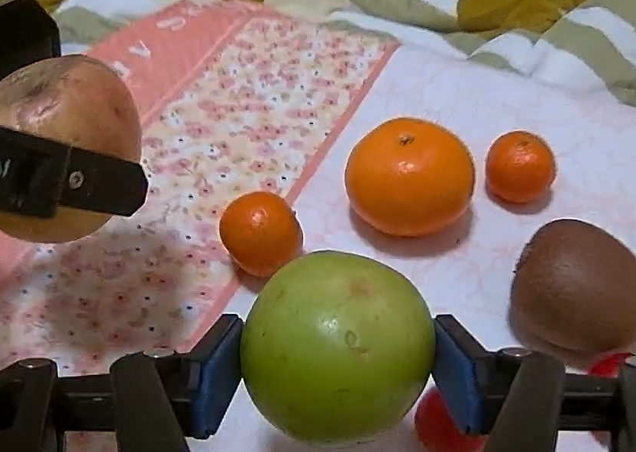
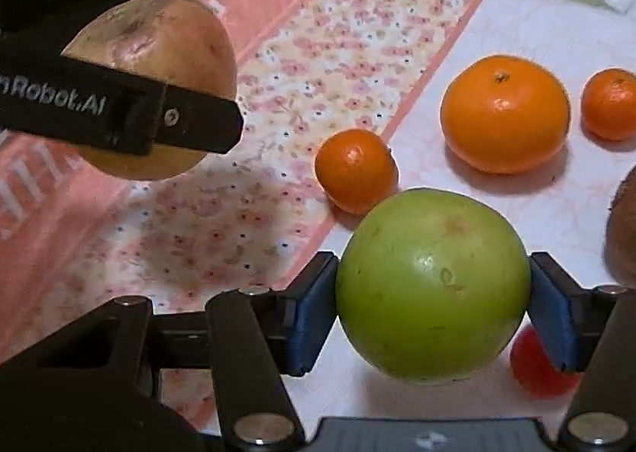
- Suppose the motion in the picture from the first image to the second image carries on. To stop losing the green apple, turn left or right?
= right
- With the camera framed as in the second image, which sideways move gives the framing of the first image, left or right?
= right
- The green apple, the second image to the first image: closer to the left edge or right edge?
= left edge
